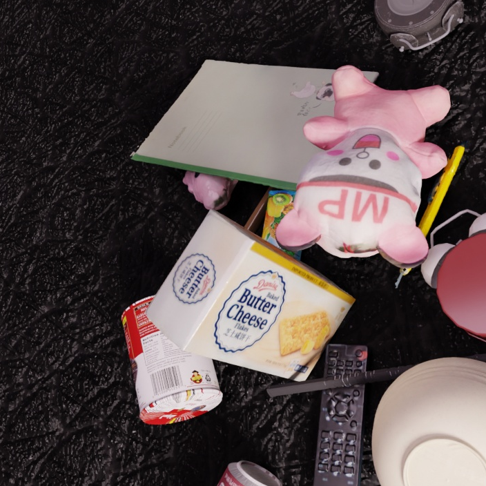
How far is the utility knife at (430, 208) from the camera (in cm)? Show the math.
Opposite edges: (461, 144), (395, 287)
True span parallel to the image plane ≈ 15.3 cm
Apparent span = √((461 − 395)² + (287 − 144)²) = 157 px
Focal length ≈ 630 px
Distance = focal length × true span / apparent span = 630 × 15.3 / 157 = 61.4 cm
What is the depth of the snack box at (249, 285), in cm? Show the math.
Opposite edges: (173, 266), (320, 357)
True span parallel to the image plane ≈ 15.8 cm
Apparent span = √((320 − 173)² + (357 − 266)²) = 173 px
Distance = focal length × true span / apparent span = 630 × 15.8 / 173 = 57.5 cm
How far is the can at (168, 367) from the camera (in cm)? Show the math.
Opposite edges: (152, 296), (175, 422)
True span parallel to the image plane ≈ 13.9 cm
Apparent span = √((175 − 152)² + (422 − 296)²) = 128 px
Distance = focal length × true span / apparent span = 630 × 13.9 / 128 = 68.4 cm
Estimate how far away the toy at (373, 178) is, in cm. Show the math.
Opposite edges: (372, 82), (336, 256)
True span parallel to the image plane ≈ 17.1 cm
Apparent span = √((372 − 336)² + (256 − 82)²) = 178 px
Distance = focal length × true span / apparent span = 630 × 17.1 / 178 = 60.5 cm
